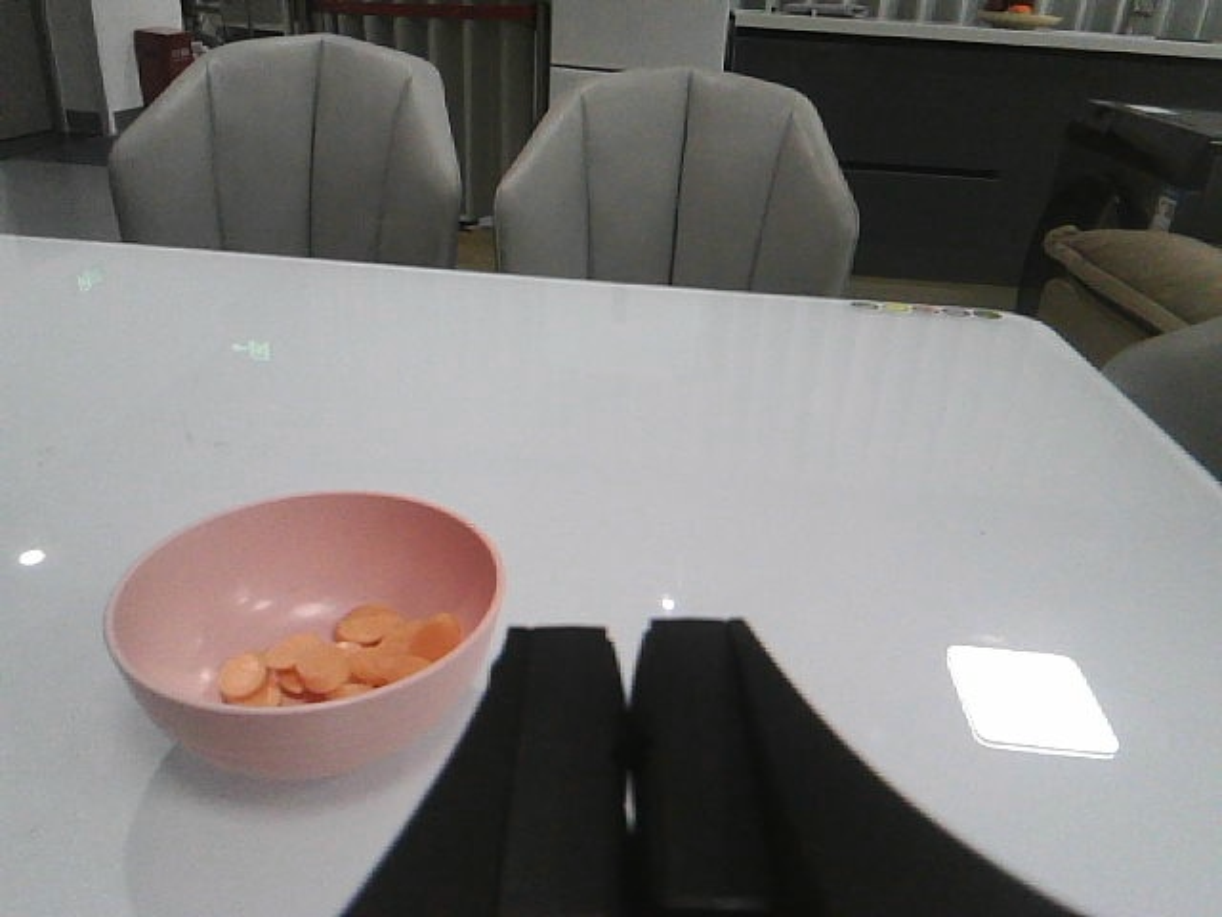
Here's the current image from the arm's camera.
breadth of the pink bowl ... 12.3 centimeters
depth reading for the pink bowl ... 37.6 centimeters
